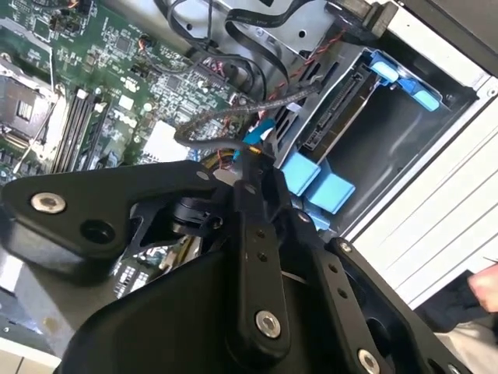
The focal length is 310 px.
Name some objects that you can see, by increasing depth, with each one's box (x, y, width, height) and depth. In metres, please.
1. blue plastic latch: [369, 52, 30, 31]; 0.170 m
2. black flat cable: [225, 0, 89, 87]; 0.175 m
3. blue plastic latch: [398, 79, 42, 32]; 0.176 m
4. blue plastic latch: [281, 150, 40, 46]; 0.209 m
5. blue plastic latch: [305, 160, 51, 54]; 0.216 m
6. blue plastic latch: [233, 118, 42, 43]; 0.243 m
7. black flat cable: [154, 0, 114, 100]; 0.303 m
8. green circuit board: [0, 0, 238, 170]; 0.311 m

